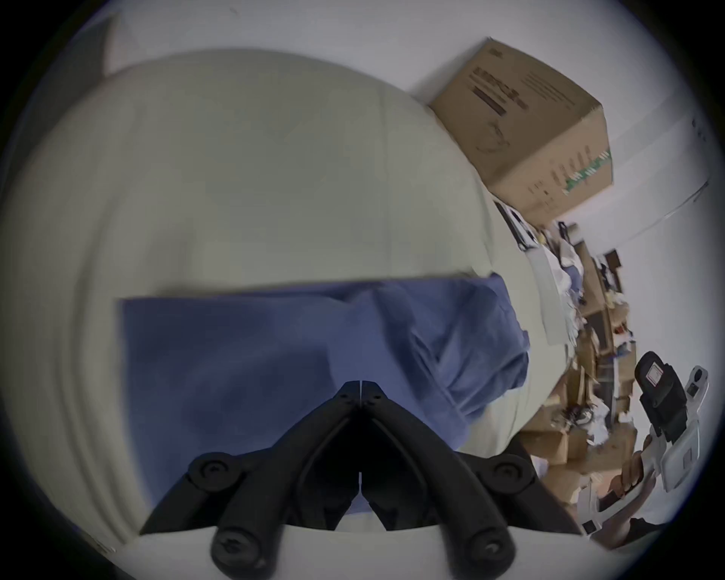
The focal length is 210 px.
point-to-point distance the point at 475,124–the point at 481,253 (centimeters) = 59.2
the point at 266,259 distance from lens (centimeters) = 15.8
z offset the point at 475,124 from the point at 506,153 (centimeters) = 7.6
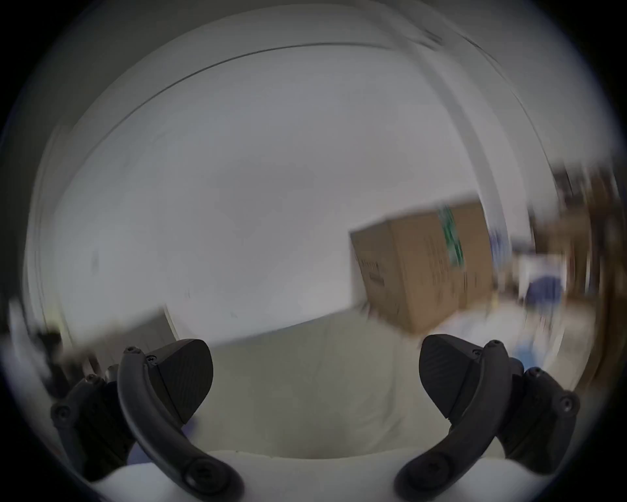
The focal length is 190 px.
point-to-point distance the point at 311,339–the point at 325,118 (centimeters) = 154.6
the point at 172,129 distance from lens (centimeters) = 116.9
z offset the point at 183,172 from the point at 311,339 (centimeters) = 25.9
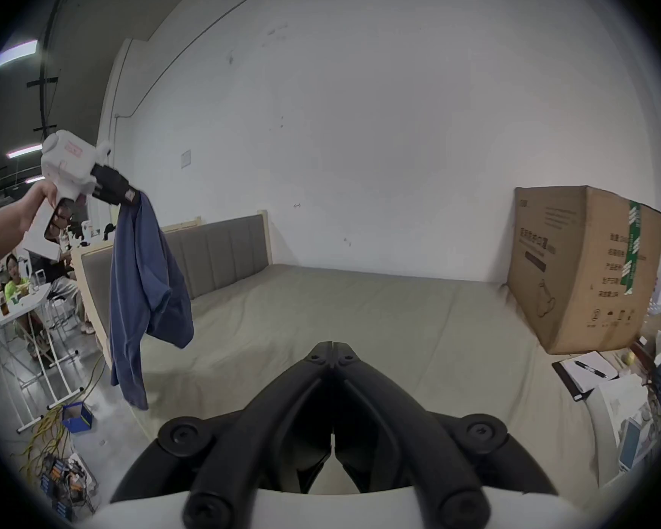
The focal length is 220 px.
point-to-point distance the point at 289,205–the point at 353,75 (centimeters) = 91.6
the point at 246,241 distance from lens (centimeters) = 128.7
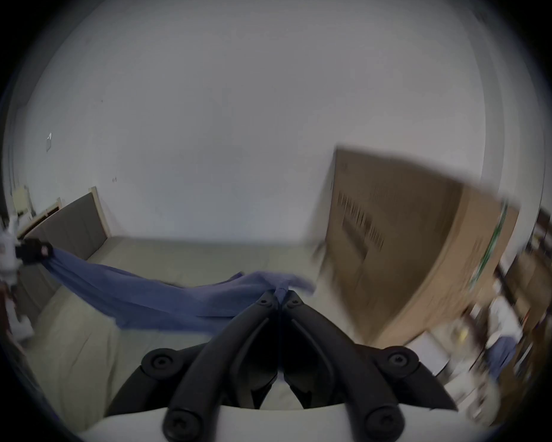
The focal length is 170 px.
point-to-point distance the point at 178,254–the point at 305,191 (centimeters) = 67.6
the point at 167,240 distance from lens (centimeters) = 82.4
